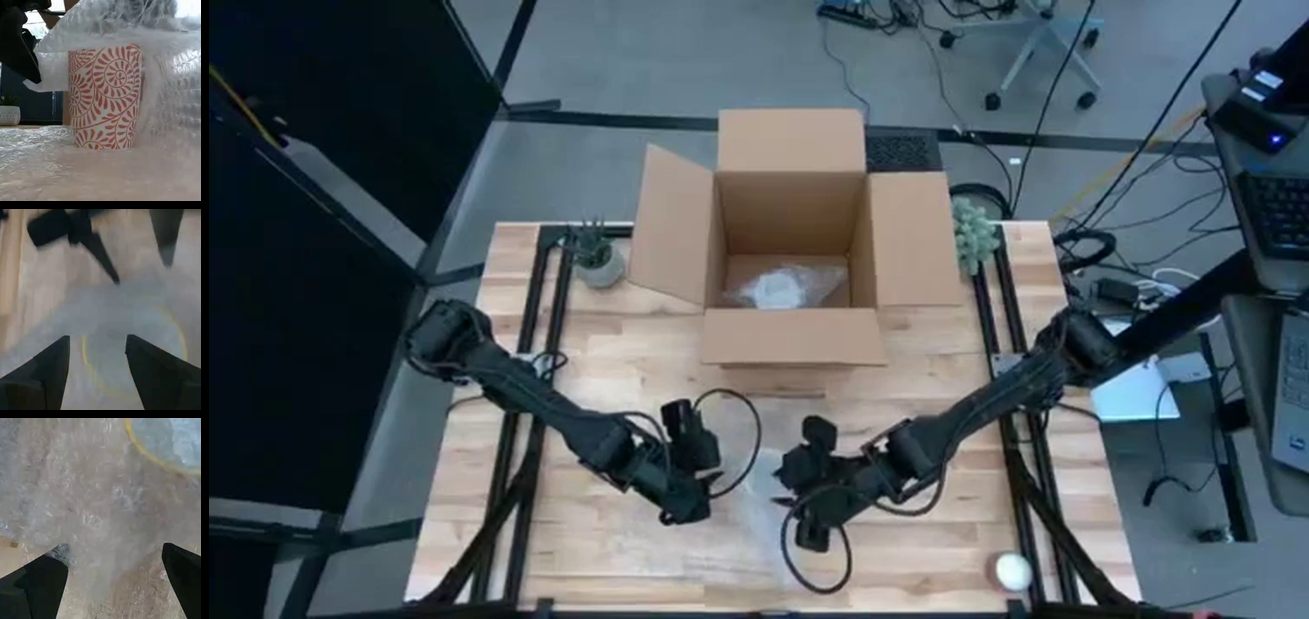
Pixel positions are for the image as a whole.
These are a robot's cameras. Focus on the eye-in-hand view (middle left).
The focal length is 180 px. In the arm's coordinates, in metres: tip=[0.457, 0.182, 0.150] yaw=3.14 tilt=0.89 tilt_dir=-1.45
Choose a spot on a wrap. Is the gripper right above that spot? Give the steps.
Wrap: pixel (96, 320)
Going straight down, the gripper lands at: (106, 381)
Error right in the picture ≈ -0.009 m
Error up in the picture ≈ 0.091 m
Picture right, in the arm's axes = (cos(yaw), sin(yaw)) = (cos(3.14), sin(3.14)) = (-1.000, 0.002)
Picture up, in the arm's axes = (-sin(yaw), cos(yaw)) = (-0.002, -1.000)
Move = error right × picture right + error up × picture up = -0.009 × (-1.000, 0.002) + 0.091 × (-0.002, -1.000) = (0.009, -0.091) m
New position = tip + move = (0.457, 0.182) + (0.009, -0.091) = (0.466, 0.091) m
Length of the move = √(0.009² + (-0.091)²) = 0.091 m
Lined up (within 0.02 m)? 0.091 ≥ 0.02, so no
